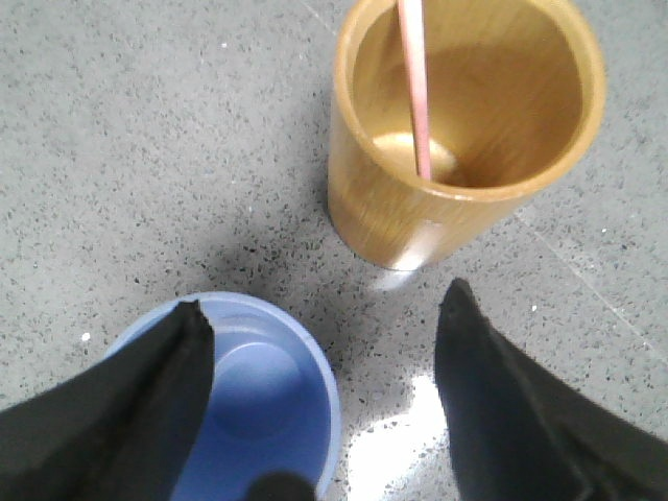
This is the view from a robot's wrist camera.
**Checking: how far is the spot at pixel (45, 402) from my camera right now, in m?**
0.073 meters.

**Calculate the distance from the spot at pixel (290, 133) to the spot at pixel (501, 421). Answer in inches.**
8.8 inches.

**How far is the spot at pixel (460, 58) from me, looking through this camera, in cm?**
20.0 centimeters.

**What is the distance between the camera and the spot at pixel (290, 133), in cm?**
28.6 centimeters.

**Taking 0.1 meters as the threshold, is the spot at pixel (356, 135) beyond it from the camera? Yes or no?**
Yes.

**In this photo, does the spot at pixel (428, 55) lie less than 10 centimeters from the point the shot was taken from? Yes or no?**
No.

